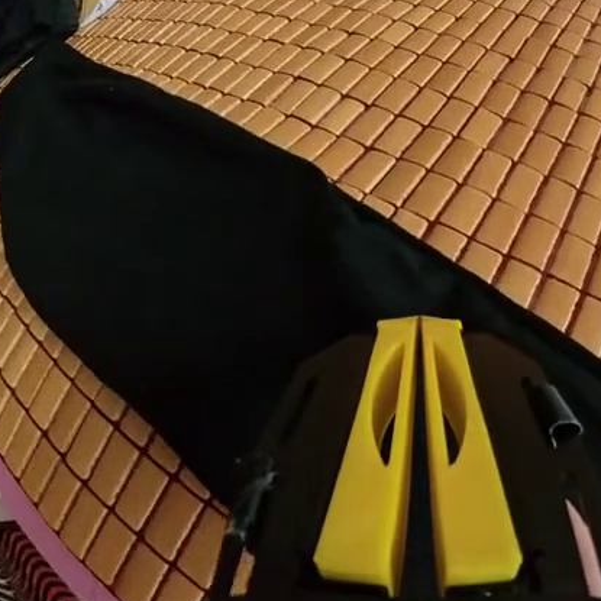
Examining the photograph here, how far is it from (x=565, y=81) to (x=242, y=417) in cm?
36.7

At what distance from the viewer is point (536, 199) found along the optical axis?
23.7 cm

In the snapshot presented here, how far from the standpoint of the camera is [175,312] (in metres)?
0.255

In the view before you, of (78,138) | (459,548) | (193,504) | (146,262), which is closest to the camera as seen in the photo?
(459,548)

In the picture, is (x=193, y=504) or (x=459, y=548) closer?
(x=459, y=548)

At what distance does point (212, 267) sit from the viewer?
260 millimetres

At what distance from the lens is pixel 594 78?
273mm

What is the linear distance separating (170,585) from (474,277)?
0.816 ft

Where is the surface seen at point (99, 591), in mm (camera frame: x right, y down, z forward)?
(-136, 169, 203)

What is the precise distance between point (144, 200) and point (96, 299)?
7.9 cm

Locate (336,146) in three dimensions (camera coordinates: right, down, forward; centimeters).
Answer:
(2.3, -11.4, 29.3)

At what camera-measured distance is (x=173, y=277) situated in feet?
0.869

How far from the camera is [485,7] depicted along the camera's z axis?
0.339 metres

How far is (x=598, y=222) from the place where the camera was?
21.7cm

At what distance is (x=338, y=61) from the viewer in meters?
0.335

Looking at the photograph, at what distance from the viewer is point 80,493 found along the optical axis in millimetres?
229

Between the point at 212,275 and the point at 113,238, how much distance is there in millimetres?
97

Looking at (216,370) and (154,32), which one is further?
(154,32)

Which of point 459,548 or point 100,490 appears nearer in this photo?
point 459,548

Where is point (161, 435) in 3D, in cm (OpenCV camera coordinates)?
(-8.4, 7.6, 23.1)

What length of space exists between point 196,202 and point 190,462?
0.555 ft

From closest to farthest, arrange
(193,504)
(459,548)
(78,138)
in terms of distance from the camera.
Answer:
(459,548) → (193,504) → (78,138)

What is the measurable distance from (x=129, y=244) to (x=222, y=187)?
0.077 m
